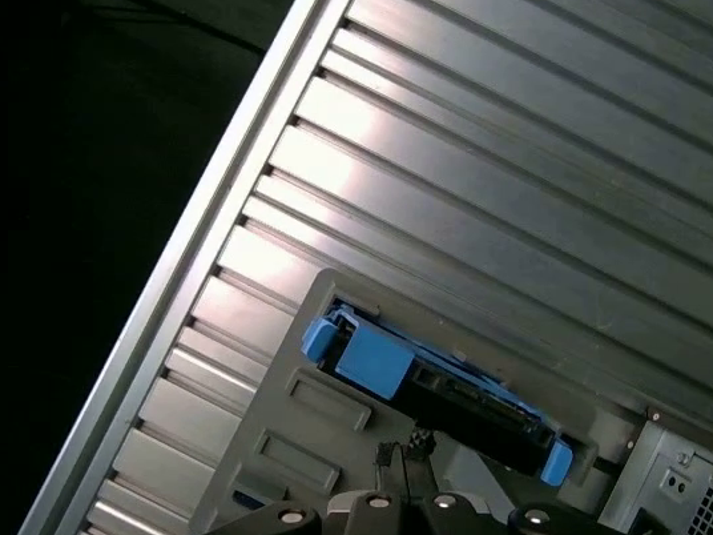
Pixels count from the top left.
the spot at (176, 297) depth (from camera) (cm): 37.0
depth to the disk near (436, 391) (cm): 21.5
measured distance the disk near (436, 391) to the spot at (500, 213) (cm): 19.2
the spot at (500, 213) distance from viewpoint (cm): 37.0
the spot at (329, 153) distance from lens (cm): 37.2
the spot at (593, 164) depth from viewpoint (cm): 37.0
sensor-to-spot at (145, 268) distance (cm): 118.1
